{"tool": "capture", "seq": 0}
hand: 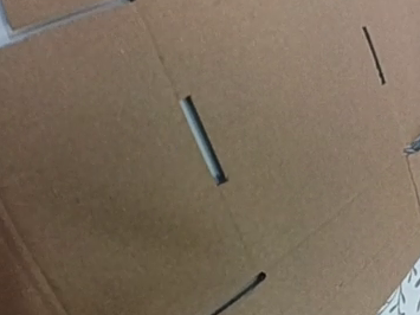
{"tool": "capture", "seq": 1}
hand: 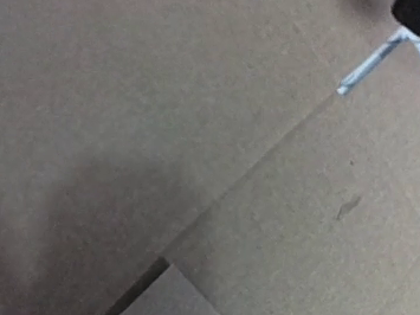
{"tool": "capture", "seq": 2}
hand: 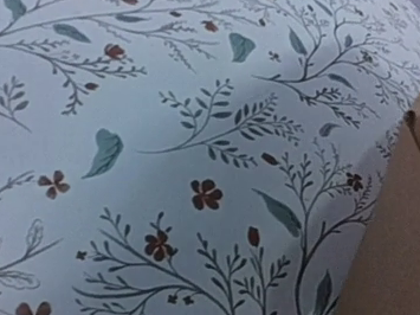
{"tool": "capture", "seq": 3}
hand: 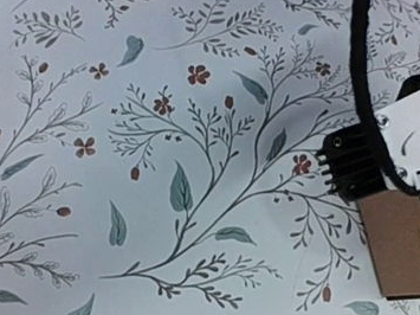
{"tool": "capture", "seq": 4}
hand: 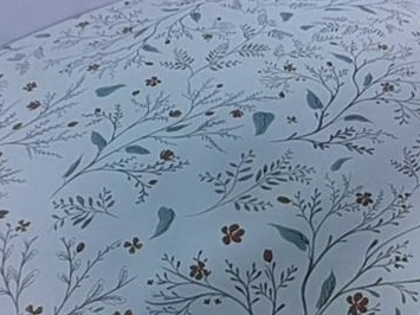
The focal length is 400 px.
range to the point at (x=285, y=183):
30 centimetres
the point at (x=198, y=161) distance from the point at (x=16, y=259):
16 centimetres
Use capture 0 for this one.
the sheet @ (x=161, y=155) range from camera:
12 centimetres
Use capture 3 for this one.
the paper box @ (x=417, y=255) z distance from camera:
22 centimetres
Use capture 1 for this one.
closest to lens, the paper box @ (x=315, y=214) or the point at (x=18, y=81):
the point at (x=18, y=81)
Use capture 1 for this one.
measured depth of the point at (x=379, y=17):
12 centimetres
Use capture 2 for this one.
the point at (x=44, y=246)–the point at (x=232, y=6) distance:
22 centimetres
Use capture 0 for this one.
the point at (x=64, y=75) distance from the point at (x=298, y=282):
11 centimetres
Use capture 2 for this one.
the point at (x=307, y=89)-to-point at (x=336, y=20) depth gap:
9 centimetres
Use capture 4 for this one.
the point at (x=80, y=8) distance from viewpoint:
54 centimetres
